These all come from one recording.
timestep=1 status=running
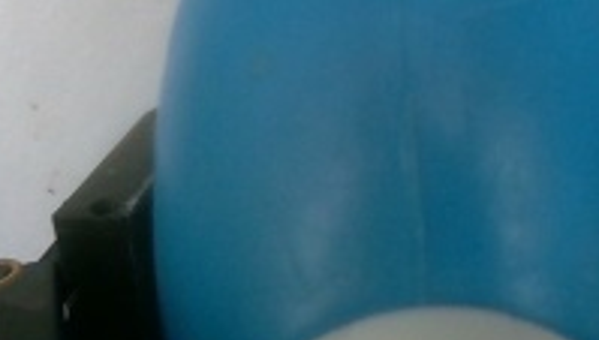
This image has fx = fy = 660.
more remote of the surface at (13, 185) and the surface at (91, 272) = surface at (13, 185)
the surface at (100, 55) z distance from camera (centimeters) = 22.4
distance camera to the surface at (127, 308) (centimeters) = 7.4
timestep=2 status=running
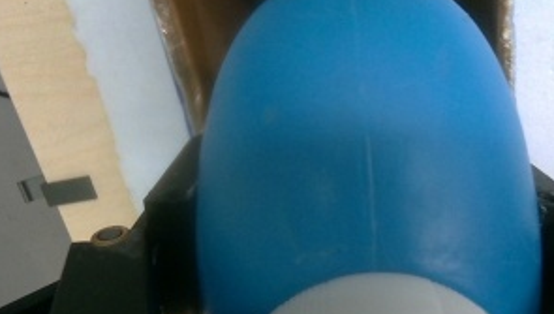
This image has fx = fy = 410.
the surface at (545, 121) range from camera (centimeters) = 27.3
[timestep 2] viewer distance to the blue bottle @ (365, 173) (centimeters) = 6.2
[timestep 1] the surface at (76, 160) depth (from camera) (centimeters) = 24.1
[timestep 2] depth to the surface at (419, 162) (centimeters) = 6.2
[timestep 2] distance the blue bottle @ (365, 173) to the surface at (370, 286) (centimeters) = 1.6
